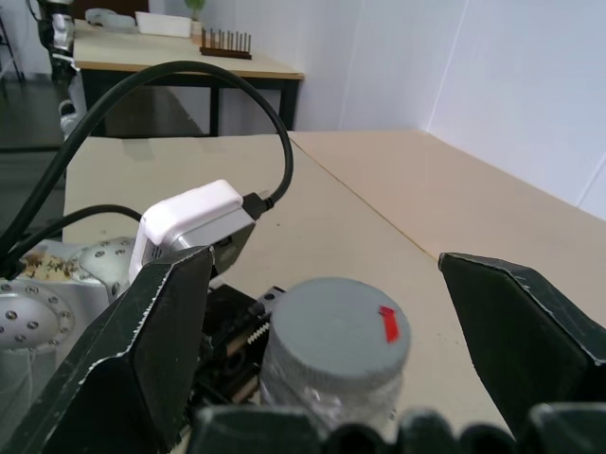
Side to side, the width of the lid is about 4.7 centimeters.
